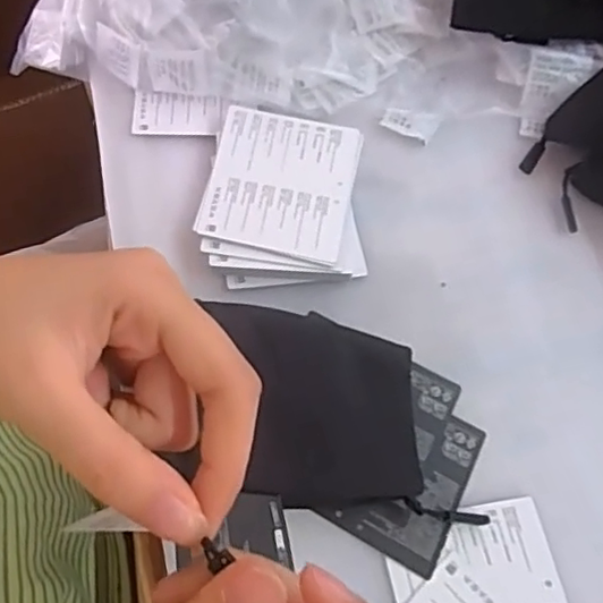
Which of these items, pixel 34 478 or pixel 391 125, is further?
pixel 391 125

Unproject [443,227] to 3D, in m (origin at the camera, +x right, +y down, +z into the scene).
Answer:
(0.090, -0.052, 0.477)

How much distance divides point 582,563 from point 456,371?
0.116 m

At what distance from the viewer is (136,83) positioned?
469mm

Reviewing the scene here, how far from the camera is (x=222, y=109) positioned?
473 mm

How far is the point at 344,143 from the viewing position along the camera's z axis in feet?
1.510

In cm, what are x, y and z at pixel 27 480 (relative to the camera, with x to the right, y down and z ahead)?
(-14.9, 9.6, 35.8)

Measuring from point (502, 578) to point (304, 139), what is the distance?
27.9cm

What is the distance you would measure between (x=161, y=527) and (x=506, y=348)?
31.8 cm

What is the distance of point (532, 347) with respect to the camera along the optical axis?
46.1cm

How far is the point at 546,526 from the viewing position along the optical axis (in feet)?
1.410

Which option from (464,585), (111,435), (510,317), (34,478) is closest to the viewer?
(111,435)

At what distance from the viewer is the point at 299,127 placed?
0.460 metres

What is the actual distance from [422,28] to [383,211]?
0.465 ft

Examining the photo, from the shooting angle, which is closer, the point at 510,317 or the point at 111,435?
the point at 111,435

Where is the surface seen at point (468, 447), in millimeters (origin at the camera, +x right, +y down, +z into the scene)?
(92, 82, 435)

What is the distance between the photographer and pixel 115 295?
189 millimetres

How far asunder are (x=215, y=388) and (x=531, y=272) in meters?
0.332

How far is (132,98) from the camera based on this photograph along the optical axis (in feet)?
1.550

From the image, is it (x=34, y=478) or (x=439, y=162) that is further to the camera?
(x=439, y=162)

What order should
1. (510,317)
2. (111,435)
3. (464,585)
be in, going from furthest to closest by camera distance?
(510,317), (464,585), (111,435)

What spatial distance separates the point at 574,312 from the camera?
469mm

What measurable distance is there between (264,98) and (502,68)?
17.0 cm
